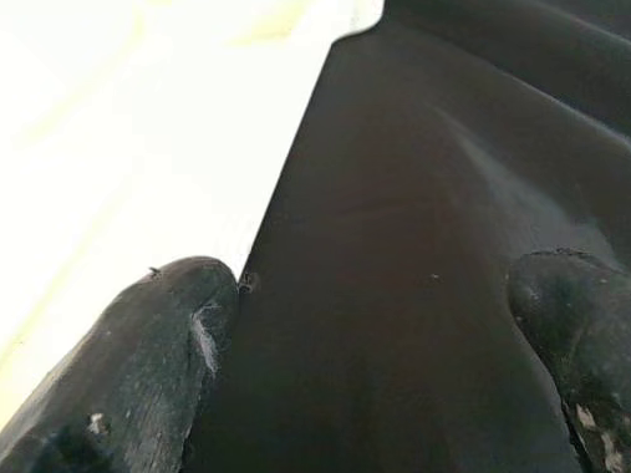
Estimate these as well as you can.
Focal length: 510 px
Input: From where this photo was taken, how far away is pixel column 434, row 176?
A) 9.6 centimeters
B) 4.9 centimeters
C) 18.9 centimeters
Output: C) 18.9 centimeters
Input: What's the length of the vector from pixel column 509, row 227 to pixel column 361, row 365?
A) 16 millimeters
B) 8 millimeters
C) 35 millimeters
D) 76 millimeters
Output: D) 76 millimeters
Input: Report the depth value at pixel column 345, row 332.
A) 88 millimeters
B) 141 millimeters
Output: B) 141 millimeters
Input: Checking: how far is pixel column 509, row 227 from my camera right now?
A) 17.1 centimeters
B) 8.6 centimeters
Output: A) 17.1 centimeters
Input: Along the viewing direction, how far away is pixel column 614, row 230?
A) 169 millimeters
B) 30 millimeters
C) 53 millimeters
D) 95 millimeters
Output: A) 169 millimeters
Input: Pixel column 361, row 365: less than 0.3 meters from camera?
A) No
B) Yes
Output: B) Yes
